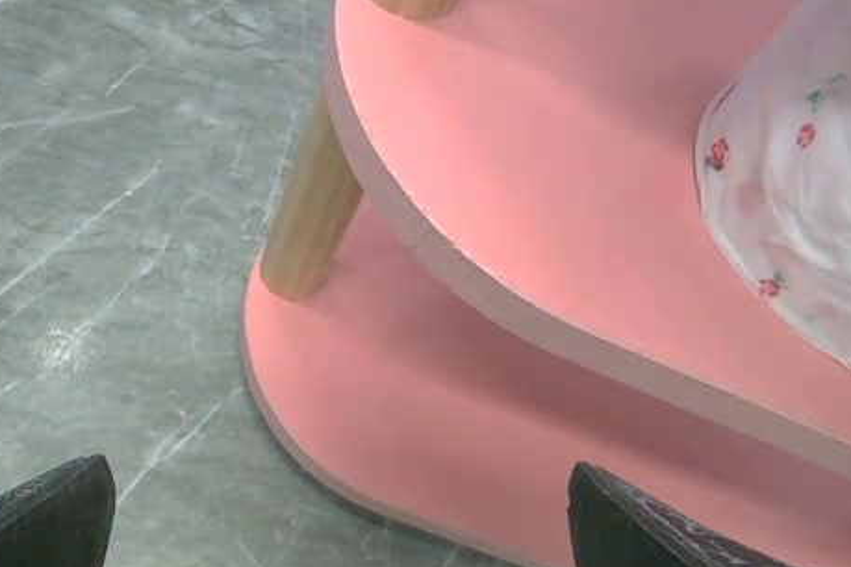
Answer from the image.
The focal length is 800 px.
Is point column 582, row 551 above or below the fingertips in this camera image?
Below
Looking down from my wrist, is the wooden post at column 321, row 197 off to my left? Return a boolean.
True
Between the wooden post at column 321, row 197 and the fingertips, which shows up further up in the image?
The wooden post at column 321, row 197
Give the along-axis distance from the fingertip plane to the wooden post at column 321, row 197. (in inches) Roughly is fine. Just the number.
7
